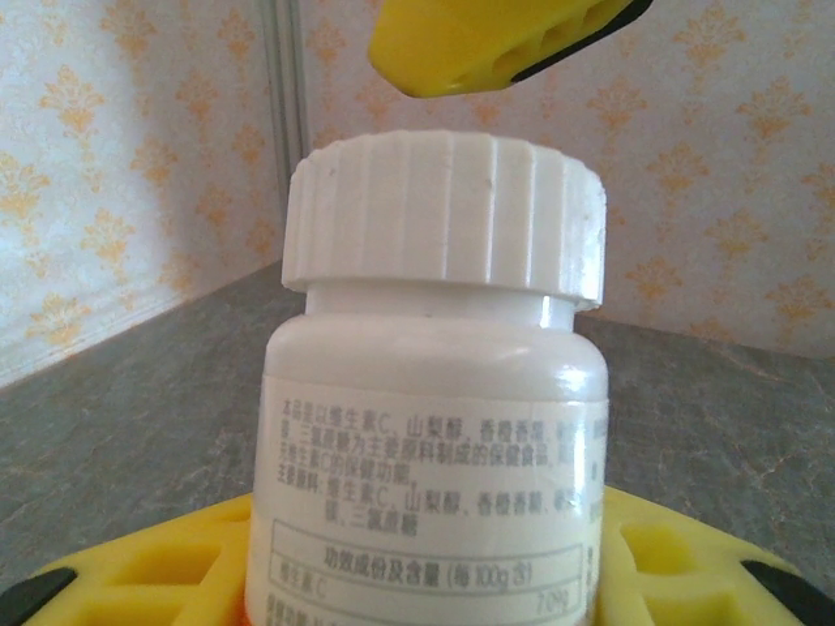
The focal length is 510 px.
To grasp the ribbed cap at [401, 205], the gripper must open about 1.5 centimetres.
A straight line from the bottle at [431, 455] to the ribbed cap at [401, 205] would be 2.4 centimetres long.
The scene depth at the bottle at [431, 455] is 4.7 centimetres.
